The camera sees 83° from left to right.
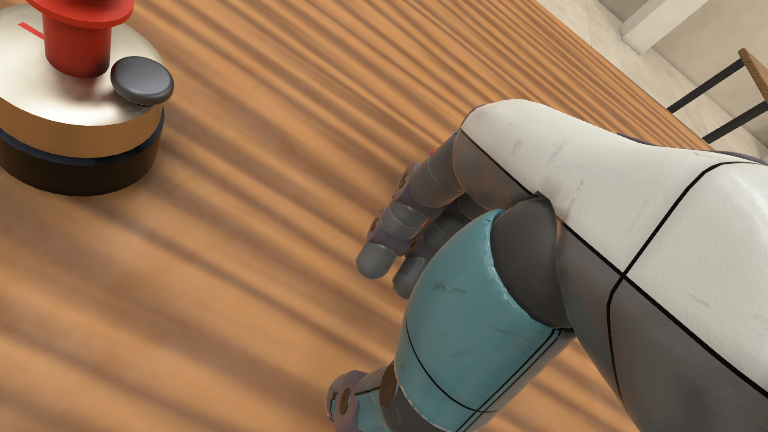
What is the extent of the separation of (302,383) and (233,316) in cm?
7.3

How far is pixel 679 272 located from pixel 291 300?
32.6cm

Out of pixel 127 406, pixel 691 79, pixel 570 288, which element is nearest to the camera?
pixel 570 288

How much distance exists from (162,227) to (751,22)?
5982mm

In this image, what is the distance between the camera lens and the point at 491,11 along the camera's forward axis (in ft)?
2.912

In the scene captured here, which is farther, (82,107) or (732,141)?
(732,141)

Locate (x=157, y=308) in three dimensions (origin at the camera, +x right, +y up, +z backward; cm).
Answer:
(-16.0, -6.5, -30.9)

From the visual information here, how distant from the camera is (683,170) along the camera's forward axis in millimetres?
75

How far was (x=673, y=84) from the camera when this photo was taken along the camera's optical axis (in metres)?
4.543

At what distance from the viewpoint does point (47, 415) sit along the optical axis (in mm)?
252

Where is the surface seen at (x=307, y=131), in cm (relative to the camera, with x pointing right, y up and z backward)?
(-8.2, 9.0, -46.6)

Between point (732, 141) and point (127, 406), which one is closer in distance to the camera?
point (127, 406)

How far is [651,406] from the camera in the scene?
2.77 inches

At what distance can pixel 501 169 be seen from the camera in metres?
0.116

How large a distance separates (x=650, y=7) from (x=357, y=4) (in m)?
4.705

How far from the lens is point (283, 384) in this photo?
12.88 inches

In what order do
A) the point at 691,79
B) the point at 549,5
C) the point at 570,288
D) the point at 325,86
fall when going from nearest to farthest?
the point at 570,288
the point at 325,86
the point at 549,5
the point at 691,79

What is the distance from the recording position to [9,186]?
0.983ft

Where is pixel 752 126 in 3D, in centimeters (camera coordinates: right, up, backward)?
(436.1, 105.9, -517.6)

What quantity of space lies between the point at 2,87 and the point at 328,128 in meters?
0.283

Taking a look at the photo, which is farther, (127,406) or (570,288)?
(127,406)

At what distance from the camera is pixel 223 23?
18.95 inches

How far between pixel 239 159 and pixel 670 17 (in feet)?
16.394
